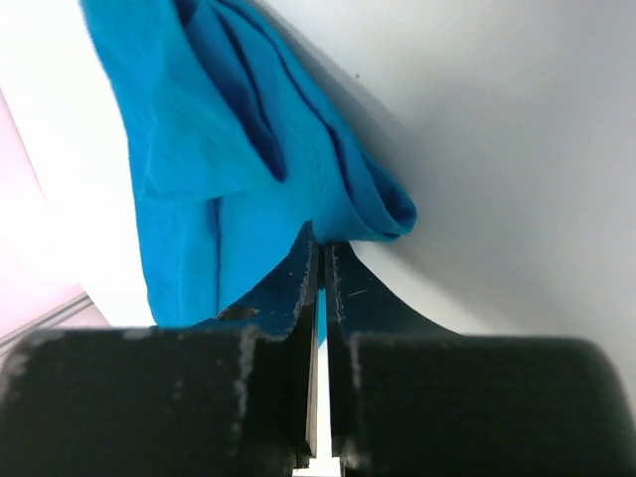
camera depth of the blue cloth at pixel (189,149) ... 17 centimetres
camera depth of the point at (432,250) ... 14 centimetres
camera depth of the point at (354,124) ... 13 centimetres
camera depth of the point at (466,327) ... 14 centimetres
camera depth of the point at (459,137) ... 11 centimetres
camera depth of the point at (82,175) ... 39 centimetres
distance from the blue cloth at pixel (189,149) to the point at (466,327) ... 14 centimetres
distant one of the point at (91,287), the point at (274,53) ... The point at (91,287)
